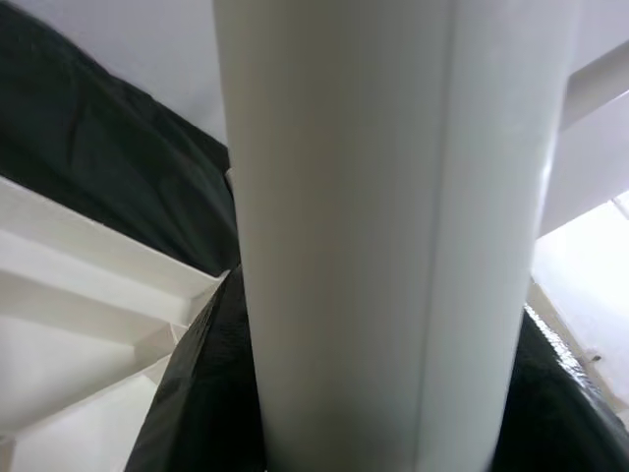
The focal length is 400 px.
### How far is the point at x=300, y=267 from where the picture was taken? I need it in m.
Roughly 0.05 m.

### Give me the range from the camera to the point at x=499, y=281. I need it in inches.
Roughly 2 in.

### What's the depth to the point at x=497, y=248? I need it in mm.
Roughly 53 mm.

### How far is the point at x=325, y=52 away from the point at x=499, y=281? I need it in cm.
Roughly 4 cm.

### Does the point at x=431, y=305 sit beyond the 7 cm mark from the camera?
No.

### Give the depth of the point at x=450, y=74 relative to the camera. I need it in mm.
Roughly 43 mm.

